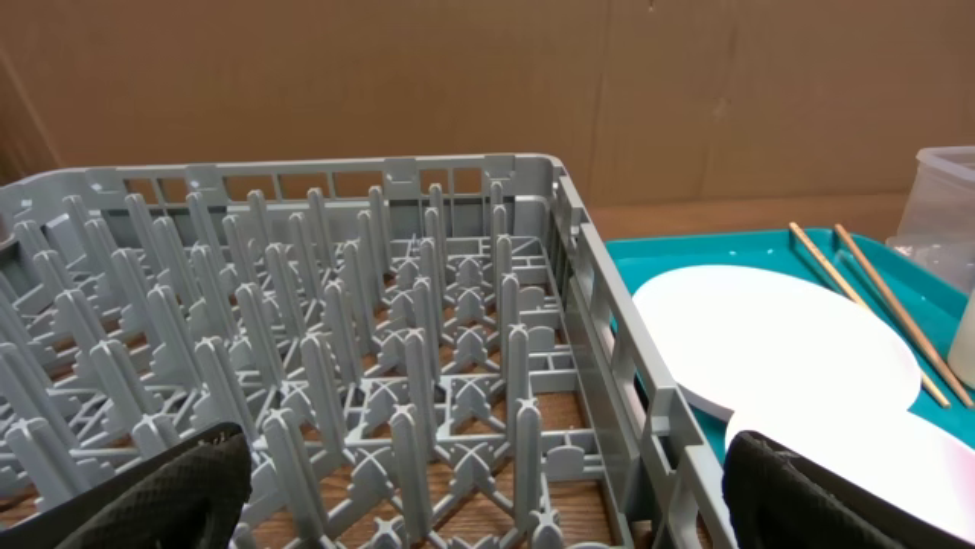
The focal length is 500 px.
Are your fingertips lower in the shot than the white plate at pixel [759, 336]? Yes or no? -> Yes
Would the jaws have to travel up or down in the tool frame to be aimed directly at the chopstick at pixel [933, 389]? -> Down
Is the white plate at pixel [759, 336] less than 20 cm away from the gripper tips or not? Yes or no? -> No
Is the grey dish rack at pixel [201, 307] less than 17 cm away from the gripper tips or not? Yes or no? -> No
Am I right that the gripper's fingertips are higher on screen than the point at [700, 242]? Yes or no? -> No
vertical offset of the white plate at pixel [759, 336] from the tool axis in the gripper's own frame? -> 13.9 cm down
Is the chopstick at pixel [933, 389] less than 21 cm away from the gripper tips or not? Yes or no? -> No
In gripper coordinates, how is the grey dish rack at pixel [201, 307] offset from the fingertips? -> 22.1 cm left, 11.7 cm down, 25.9 cm forward
